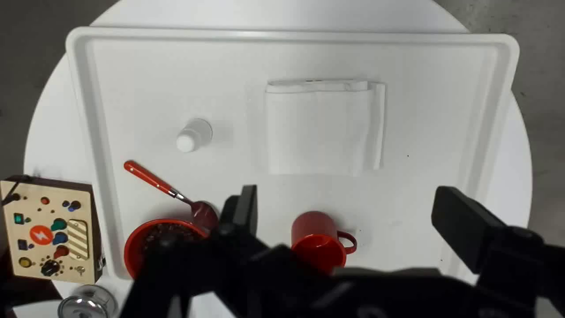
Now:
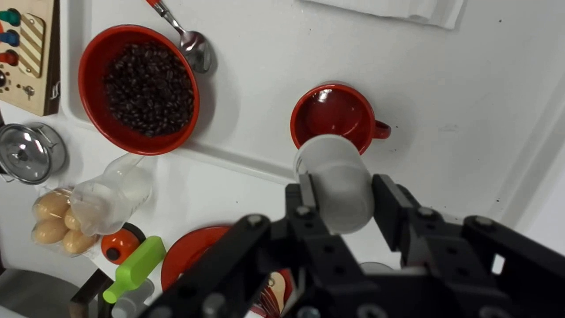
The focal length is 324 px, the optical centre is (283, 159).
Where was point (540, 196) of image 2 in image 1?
hidden
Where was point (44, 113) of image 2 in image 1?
[95, 281]
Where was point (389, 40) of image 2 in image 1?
[339, 181]
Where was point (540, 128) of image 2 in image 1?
hidden
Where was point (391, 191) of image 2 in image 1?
on the gripper
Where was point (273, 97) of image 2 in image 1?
[268, 230]
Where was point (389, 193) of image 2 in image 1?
on the gripper
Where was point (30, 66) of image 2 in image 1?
[79, 254]
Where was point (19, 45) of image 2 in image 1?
[68, 241]
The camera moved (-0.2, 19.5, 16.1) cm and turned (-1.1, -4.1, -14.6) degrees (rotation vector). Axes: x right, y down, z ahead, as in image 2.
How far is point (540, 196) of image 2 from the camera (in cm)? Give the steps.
Same point in image 1: hidden, so can't triangulate
Estimated depth ≈ 39.5 cm
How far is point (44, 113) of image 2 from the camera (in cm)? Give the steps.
Same point in image 1: (95, 281)
Lens distortion: small
Corrected for the turn = (95, 281) rotated by (1.1, 4.1, 14.6) degrees = (103, 223)
Shift in y = 223 - 113 = 110 px
Pixels from centre = 223 - 159 = 64 px
Depth = (focal length * move down - pixels from centre * move ahead) / shift = (324 * 19.5 - 64 * 16.1) / 110 = (6318 - 1030.4) / 110 = 5287.6 / 110 = 48.1 cm
